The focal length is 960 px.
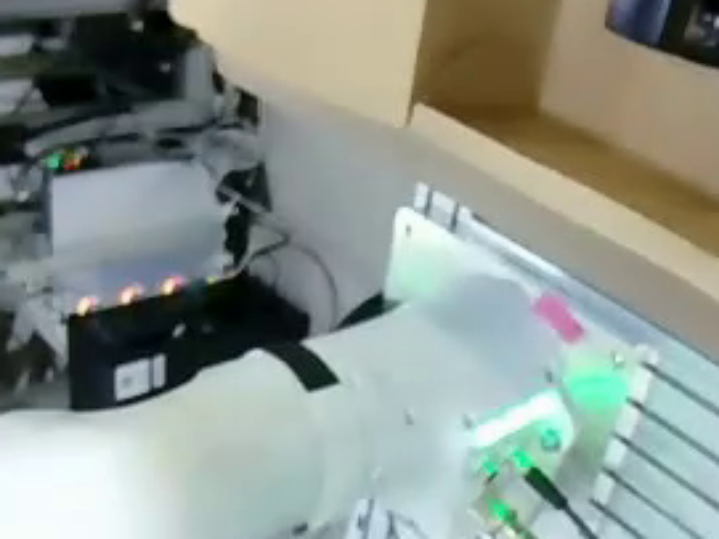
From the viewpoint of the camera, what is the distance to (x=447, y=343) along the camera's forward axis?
0.466 meters

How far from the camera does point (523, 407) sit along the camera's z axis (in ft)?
1.491

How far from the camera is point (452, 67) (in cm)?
37.2

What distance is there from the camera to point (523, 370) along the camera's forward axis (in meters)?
0.460

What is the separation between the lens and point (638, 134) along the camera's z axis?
366 millimetres

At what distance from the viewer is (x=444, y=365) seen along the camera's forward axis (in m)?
0.460

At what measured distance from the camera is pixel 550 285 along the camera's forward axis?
1.421 ft

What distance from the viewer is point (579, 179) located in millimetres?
321
